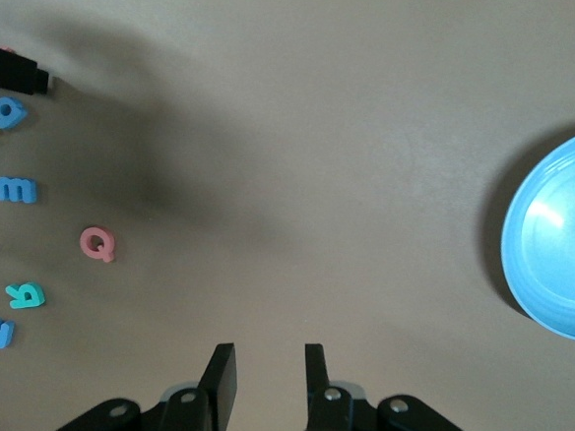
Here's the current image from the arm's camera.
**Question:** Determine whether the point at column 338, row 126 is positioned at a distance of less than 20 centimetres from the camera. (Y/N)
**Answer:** N

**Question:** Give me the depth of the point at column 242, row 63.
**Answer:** 34.8 centimetres

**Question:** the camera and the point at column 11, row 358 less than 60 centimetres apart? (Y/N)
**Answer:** Y

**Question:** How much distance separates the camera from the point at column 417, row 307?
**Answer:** 37.3 centimetres

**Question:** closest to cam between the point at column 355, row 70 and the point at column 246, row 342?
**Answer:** The point at column 355, row 70

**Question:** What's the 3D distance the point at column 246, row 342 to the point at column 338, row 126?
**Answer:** 23.8 centimetres

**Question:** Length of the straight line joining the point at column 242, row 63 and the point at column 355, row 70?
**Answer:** 10.2 centimetres

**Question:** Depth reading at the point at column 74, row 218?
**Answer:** 39.0 centimetres

